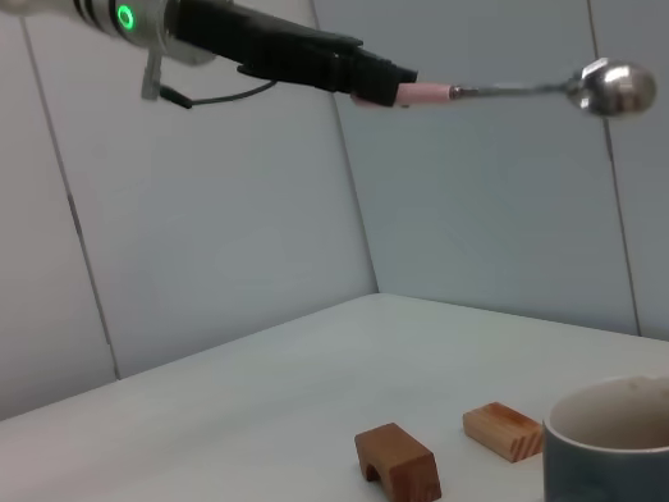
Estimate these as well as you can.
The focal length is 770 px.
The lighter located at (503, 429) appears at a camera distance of 50.0 cm.
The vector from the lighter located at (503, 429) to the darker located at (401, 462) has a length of 8.6 cm.
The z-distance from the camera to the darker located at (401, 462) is 45.2 cm.
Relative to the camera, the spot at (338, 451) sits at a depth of 55.9 cm.
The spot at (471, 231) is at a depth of 81.5 cm.
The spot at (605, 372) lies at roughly 60.0 cm from the camera.
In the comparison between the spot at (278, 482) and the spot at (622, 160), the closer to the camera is the spot at (278, 482).
